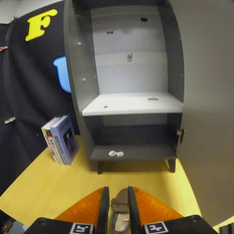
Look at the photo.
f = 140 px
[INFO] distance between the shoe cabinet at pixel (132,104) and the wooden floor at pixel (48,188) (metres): 0.53
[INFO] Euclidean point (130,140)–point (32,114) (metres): 0.69
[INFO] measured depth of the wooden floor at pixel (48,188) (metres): 0.47
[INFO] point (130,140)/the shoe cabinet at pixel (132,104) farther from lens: point (130,140)
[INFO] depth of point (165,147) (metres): 0.52
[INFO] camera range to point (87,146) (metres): 0.48
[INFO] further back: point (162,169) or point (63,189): point (162,169)
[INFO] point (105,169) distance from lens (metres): 0.58
